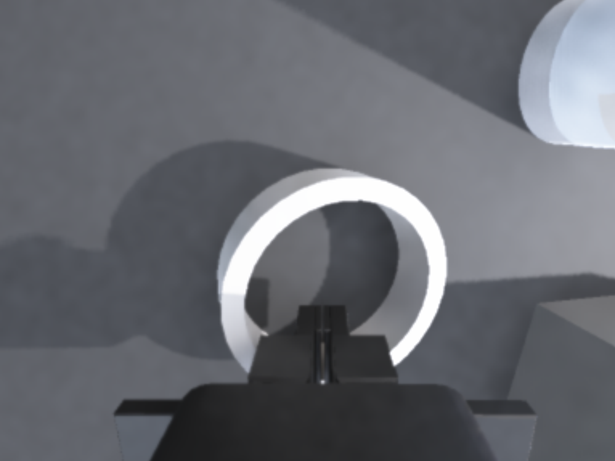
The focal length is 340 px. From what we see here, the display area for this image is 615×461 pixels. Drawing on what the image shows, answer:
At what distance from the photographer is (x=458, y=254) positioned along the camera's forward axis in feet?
0.559

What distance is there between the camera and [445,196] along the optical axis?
0.515 ft

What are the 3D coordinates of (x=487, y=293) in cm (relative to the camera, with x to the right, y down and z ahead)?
(10.0, 3.5, 18.5)

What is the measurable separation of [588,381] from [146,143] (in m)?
0.236

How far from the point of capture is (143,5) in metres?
0.103

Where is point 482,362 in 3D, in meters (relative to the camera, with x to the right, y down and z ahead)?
(0.106, 0.080, 0.202)

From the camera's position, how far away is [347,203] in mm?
143

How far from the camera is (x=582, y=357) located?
0.578ft

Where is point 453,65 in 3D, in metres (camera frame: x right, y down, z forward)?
(0.061, -0.069, 0.138)

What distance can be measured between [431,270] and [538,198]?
88 millimetres

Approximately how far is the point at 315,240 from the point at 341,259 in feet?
0.053

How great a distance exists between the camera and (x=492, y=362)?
0.205m

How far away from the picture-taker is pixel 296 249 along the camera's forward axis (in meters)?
0.143

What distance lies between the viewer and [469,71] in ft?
0.463

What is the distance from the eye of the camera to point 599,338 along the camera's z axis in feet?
0.552
